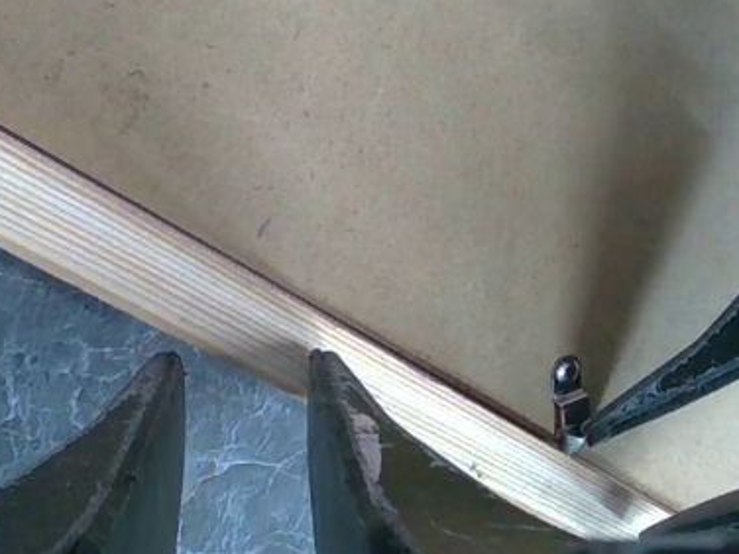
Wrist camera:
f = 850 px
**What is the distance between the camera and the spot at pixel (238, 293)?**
Looks like 5.6 in.

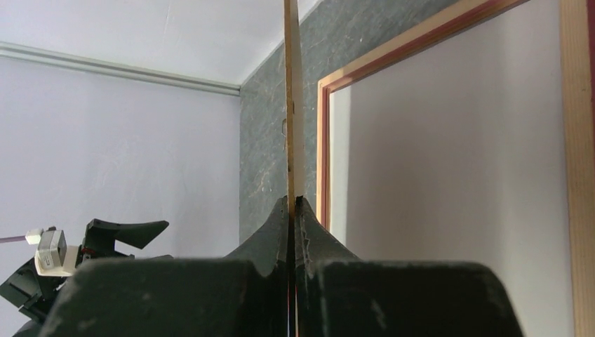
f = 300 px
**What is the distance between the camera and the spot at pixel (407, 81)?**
Looks like 14.0 in.

